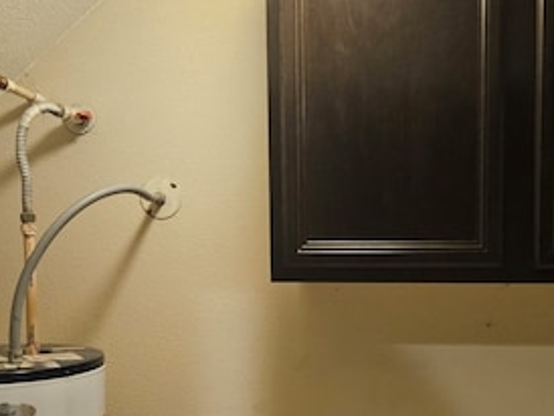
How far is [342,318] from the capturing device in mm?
1496

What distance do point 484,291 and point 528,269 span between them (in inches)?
10.9

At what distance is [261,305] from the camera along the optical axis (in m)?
1.54

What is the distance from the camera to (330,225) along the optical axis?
1244mm

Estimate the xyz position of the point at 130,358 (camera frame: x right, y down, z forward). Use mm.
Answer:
(-326, 347, 1600)

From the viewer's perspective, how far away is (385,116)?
1.22 metres

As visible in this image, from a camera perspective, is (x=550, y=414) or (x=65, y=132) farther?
(x=65, y=132)

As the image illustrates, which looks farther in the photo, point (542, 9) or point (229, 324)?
point (229, 324)

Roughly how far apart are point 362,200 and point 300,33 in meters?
0.31

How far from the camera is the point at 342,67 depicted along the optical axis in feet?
4.08

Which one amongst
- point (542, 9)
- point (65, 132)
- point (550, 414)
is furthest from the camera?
point (65, 132)

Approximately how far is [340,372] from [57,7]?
3.21 feet

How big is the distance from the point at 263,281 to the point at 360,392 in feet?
1.08

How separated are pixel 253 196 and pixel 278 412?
1.59ft

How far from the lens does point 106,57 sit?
1637 mm

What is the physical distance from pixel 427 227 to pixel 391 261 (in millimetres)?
89

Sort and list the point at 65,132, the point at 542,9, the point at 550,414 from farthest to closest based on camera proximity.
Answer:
the point at 65,132 > the point at 550,414 > the point at 542,9

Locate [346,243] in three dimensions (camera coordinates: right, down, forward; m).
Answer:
(0.13, 0.07, 1.24)

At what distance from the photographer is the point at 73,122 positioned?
1628 mm

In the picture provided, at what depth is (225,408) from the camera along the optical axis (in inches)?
60.9

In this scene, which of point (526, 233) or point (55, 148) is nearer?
point (526, 233)

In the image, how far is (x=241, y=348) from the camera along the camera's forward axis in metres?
1.54

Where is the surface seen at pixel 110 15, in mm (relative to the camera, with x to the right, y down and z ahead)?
(-352, -413, 1639)
